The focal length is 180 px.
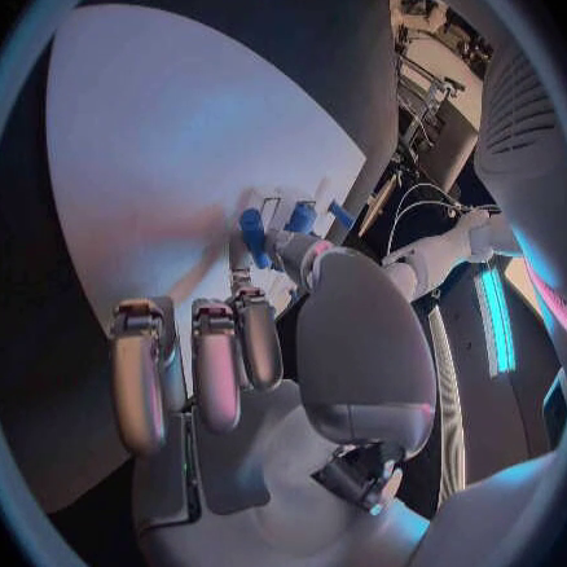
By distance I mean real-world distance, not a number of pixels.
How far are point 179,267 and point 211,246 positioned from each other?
1.04 inches

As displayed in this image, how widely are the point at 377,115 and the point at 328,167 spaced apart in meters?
0.14

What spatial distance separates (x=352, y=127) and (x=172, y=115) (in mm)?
207

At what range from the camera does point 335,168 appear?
20.5cm

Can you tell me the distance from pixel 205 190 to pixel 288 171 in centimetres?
7.7

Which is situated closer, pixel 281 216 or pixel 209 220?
pixel 209 220

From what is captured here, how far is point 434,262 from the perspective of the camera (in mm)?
345

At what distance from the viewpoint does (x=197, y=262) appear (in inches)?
4.59

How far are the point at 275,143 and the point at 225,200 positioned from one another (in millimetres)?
47

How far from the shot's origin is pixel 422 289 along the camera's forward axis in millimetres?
357

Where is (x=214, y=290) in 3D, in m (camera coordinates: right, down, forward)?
(-0.064, 0.005, 0.154)

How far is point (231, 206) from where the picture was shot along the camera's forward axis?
112 mm

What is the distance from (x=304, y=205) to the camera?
152 millimetres

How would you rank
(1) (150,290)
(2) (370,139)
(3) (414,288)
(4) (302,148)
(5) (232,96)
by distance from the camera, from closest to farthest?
(5) (232,96) → (1) (150,290) → (4) (302,148) → (2) (370,139) → (3) (414,288)

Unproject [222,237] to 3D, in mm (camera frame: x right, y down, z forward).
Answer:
(-46, -27, 123)

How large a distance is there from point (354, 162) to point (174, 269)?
27.8cm

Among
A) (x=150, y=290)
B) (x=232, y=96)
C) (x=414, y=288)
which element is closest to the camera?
(x=232, y=96)

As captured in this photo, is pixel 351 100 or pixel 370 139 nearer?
pixel 351 100

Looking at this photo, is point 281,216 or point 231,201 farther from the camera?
point 281,216

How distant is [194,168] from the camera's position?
75 mm

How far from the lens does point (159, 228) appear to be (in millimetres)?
78

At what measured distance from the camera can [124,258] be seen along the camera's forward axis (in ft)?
0.22

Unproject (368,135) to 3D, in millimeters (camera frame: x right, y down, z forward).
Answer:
(140, -194, 227)
